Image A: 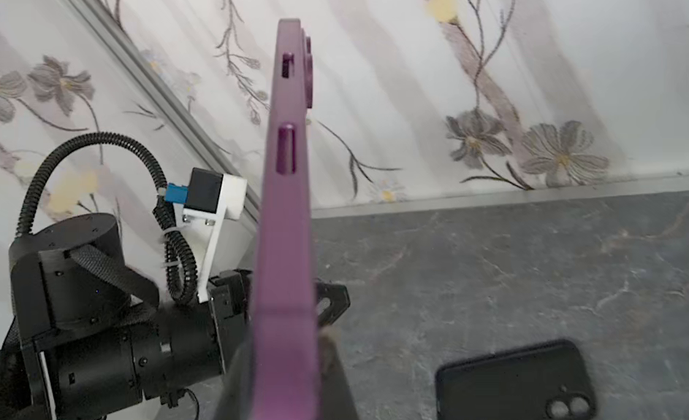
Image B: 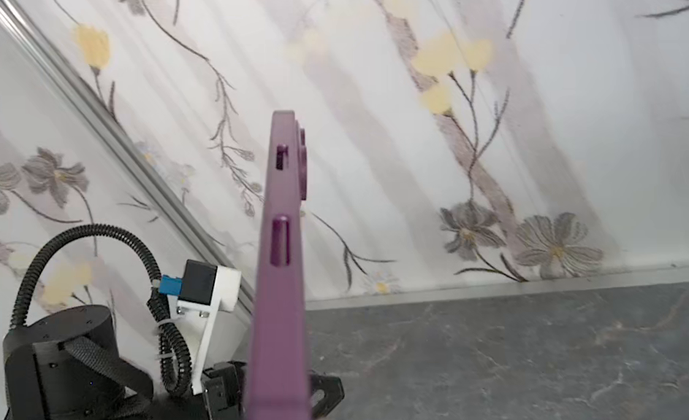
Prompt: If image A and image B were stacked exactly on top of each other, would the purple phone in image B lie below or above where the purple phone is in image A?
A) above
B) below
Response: B) below

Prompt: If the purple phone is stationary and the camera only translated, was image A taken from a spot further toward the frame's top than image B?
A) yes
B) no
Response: B) no

